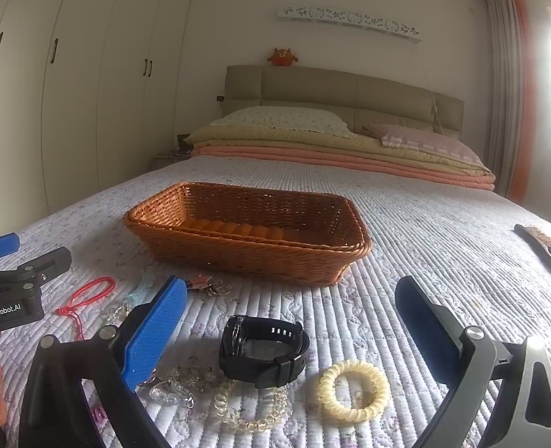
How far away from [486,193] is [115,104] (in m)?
2.182

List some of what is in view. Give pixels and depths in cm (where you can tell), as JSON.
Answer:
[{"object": "black watch", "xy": [262, 349], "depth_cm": 18.8}, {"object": "clear bead bracelet", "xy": [249, 407]}, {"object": "dark brush", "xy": [542, 249]}, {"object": "quilted bedspread", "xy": [437, 239], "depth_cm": 41.7}, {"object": "empty wicker basket", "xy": [249, 239], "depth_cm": 24.0}, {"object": "cream coil bracelet", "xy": [354, 391]}]

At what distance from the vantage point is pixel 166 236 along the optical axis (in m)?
0.244

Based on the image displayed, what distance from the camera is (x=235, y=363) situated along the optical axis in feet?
0.473

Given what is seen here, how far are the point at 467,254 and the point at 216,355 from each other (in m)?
0.424

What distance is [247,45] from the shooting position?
1622 millimetres

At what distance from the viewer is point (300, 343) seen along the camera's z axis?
168 mm

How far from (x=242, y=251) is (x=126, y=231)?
23.9 cm

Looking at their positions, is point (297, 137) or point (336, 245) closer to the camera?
point (336, 245)

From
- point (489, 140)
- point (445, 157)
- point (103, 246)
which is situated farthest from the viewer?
point (489, 140)

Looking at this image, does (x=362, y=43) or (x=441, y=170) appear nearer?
(x=441, y=170)

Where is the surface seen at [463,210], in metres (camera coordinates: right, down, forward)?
(0.589, -0.036, 0.636)

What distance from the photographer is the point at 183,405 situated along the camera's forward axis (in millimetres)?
131

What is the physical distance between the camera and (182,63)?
5.657 ft

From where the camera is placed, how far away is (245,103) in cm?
165.8

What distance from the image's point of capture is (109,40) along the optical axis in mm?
914

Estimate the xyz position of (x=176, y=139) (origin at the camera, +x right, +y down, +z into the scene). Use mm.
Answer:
(-859, -708, 1984)

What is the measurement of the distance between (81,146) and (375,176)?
147.6 cm
